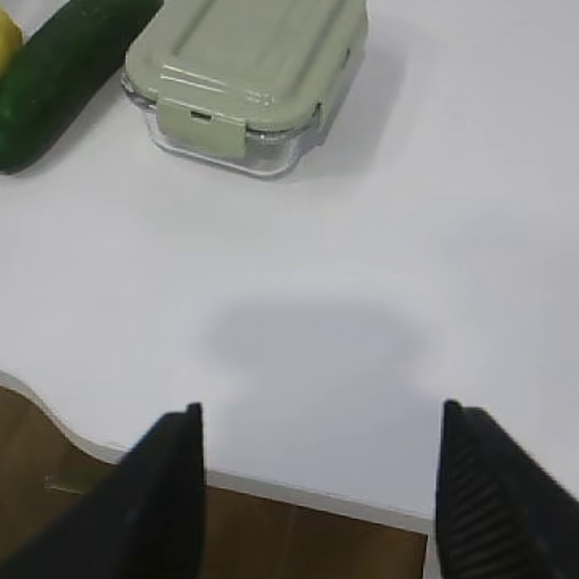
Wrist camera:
Operator: Quick one: depth of the cucumber at <64, 64>?
Options: 71.6 inches | 16.6 inches | 34.5 inches | 148.6 inches
Robot: 16.6 inches
Operator: Where does the cucumber at <64, 64> sit, left or right, with respect to the gripper?
Options: right | left
Robot: left
Operator: How much up or down, in gripper terms, separates the jaws' aim from the cucumber at <64, 64>, in inches?
Robot: Up: 0.5 inches.
